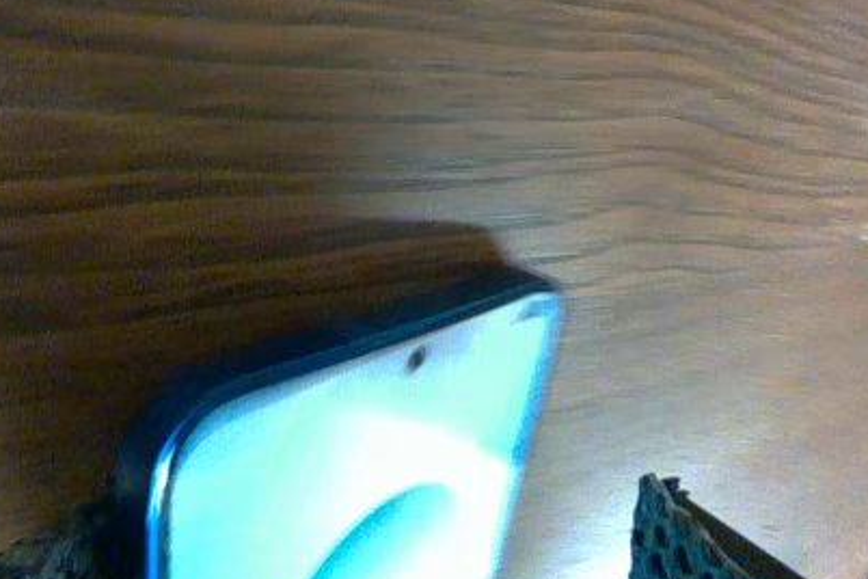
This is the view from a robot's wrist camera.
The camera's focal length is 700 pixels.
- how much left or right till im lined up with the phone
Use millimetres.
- 10 mm to the left
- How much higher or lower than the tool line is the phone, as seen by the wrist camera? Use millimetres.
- 10 mm up
